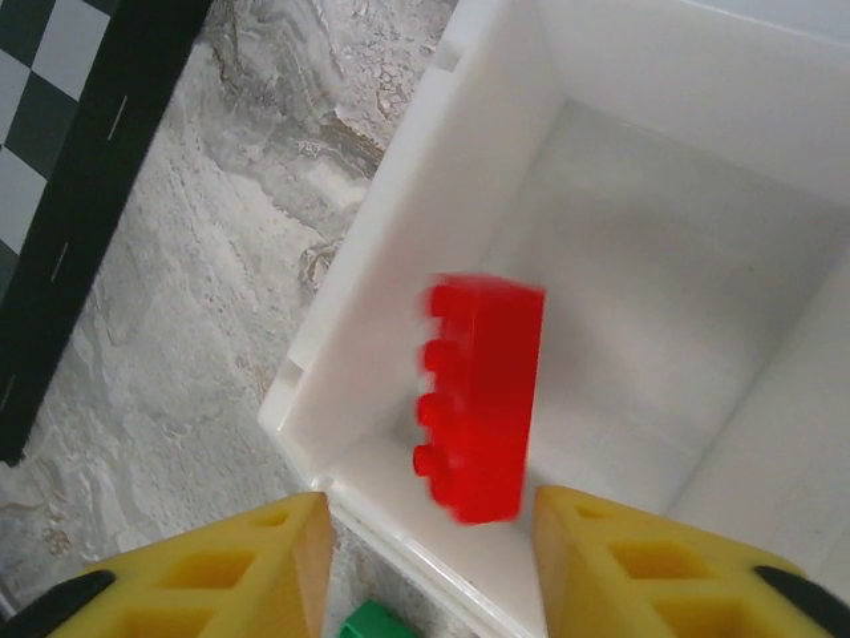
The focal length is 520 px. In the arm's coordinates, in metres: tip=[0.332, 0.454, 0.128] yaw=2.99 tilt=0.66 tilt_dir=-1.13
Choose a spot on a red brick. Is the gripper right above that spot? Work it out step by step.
Red brick: at (481, 400)
Where the gripper would land: (500, 469)
Gap right in the image ~ -0.003 m
Gap up in the image ~ 0.018 m
Image right, in the arm's axes = (cos(yaw), sin(yaw)) = (cos(2.99), sin(2.99)) = (-0.989, 0.151)
Image up, in the arm's axes = (-sin(yaw), cos(yaw)) = (-0.151, -0.989)
Move = gap right * image right + gap up * image up = -0.003 * (-0.989, 0.151) + 0.018 * (-0.151, -0.989) = (0.000, -0.018) m
New position = tip + move = (0.332, 0.454) + (0.000, -0.018) = (0.332, 0.436) m
Distance to move = sqrt(0.000**2 + (-0.018)**2) = 0.018 m
Lined up (within 0.02 m)? 0.018 < 0.02, so yes
